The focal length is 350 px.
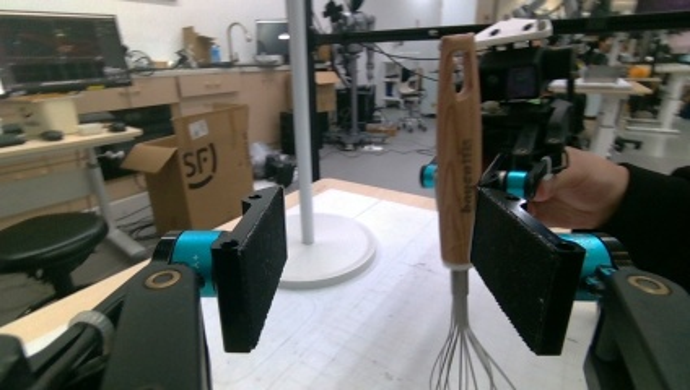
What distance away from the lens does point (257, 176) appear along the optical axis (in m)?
2.67

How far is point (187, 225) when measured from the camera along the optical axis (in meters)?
1.79

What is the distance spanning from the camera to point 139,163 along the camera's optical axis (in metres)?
1.66

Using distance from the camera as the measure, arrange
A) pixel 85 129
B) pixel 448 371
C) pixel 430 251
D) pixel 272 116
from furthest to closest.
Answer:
pixel 272 116, pixel 85 129, pixel 430 251, pixel 448 371

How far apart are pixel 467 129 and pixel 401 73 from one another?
16.301ft

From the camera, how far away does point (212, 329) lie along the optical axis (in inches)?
15.19

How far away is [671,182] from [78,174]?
2.13 m

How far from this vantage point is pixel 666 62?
367.7 centimetres

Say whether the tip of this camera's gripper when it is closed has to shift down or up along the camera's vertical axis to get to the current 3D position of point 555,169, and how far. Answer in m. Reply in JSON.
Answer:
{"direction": "up", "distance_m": 0.023}

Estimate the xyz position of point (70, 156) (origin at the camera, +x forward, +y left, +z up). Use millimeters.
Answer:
(1813, 1421, 195)

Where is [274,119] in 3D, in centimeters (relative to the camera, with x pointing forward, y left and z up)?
(346.3, 69.6, 73.6)

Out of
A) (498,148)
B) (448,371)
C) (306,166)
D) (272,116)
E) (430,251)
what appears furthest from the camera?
(272,116)

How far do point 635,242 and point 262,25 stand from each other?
12.323ft

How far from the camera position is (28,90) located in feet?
4.81

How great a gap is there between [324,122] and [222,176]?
1826mm

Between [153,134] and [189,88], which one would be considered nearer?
[153,134]

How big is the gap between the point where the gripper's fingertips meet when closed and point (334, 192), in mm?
656

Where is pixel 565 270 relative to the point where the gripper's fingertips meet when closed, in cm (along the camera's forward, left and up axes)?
(-4.7, -3.2, -0.7)

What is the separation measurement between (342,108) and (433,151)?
105.3 centimetres

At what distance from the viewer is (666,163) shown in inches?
119.55

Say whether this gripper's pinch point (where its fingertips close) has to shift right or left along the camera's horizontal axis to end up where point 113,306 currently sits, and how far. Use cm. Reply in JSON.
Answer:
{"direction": "left", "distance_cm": 5.2}

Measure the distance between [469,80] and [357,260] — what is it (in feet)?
1.18

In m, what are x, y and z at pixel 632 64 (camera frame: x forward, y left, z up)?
(3.569, -2.925, 1.330)

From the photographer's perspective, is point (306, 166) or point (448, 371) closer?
point (448, 371)

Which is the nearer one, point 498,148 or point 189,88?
point 498,148

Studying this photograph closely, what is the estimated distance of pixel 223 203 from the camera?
195.5cm

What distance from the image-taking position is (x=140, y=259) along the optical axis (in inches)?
65.36
